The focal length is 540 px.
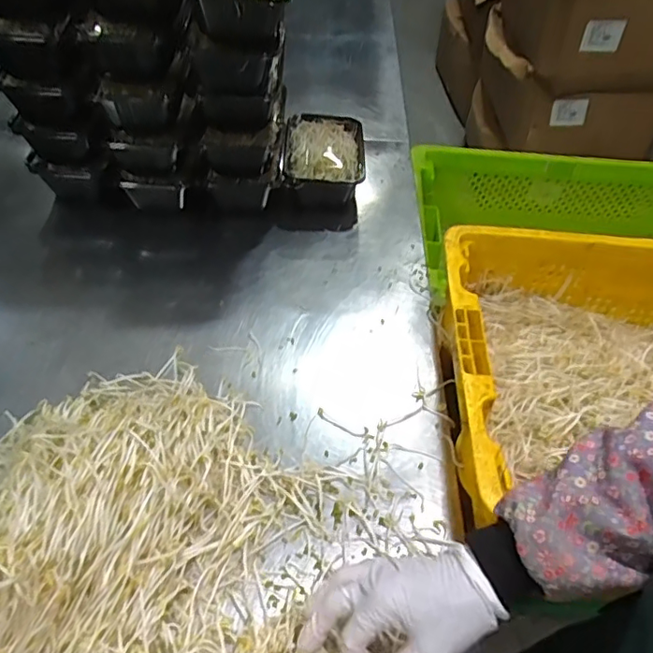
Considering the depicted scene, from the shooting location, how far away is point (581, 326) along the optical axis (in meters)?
0.789

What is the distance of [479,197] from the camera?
115.5 centimetres

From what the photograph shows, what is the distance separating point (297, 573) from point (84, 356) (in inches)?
14.24

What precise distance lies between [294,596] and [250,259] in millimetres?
448

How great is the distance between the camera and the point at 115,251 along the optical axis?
2.621 feet

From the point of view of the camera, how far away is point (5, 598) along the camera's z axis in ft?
1.394

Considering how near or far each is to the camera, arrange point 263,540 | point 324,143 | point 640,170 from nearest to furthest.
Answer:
point 263,540, point 324,143, point 640,170

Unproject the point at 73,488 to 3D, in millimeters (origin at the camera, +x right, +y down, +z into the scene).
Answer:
(-222, 142, 478)

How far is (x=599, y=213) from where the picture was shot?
3.916ft

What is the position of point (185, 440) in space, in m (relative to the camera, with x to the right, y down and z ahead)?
(-0.143, 0.115, 0.551)

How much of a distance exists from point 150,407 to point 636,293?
0.682 metres

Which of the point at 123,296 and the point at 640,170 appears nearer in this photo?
the point at 123,296

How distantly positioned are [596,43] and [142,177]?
1441 millimetres

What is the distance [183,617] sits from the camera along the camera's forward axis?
1.564ft

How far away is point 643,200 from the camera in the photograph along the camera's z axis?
3.816 ft

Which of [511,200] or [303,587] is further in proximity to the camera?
[511,200]

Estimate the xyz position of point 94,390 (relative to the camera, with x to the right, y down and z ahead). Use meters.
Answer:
(-0.266, 0.073, 0.624)

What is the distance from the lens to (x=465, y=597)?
1.254ft

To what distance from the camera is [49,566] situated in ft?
1.464

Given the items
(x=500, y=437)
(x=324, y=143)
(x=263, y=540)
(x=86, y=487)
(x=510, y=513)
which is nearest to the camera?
(x=510, y=513)

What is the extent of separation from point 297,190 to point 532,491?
1.815ft

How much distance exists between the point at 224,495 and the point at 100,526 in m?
0.125

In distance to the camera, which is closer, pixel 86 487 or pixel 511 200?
pixel 86 487
